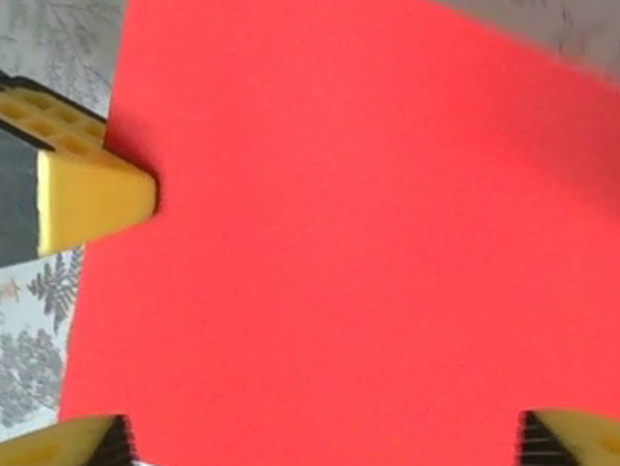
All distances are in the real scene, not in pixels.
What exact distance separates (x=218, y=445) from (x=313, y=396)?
46 millimetres

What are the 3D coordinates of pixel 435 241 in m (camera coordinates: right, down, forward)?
(0.038, 0.002, 0.224)

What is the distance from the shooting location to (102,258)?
26.4cm

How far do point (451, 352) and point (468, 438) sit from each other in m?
0.029

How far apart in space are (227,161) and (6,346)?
264 mm

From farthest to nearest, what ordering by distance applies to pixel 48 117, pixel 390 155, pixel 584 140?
pixel 48 117
pixel 390 155
pixel 584 140

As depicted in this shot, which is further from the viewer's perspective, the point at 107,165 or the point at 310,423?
the point at 310,423

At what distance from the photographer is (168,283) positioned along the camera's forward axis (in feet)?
0.851

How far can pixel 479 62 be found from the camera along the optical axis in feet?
0.662

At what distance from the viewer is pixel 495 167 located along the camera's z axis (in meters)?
0.208

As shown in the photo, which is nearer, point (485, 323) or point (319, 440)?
point (485, 323)

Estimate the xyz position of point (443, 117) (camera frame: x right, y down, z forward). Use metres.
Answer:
(0.038, -0.033, 0.210)

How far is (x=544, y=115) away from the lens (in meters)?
0.199

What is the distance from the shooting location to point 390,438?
0.829 feet

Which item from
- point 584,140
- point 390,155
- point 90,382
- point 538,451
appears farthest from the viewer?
point 90,382

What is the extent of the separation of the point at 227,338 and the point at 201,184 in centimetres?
5.5

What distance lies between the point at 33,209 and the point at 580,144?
0.162 m

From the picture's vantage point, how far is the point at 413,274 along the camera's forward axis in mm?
230

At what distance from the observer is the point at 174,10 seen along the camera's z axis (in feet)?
0.733

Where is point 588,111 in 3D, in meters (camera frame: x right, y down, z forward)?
(0.074, -0.032, 0.194)

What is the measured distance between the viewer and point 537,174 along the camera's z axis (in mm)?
204

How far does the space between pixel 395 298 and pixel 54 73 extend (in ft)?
1.007
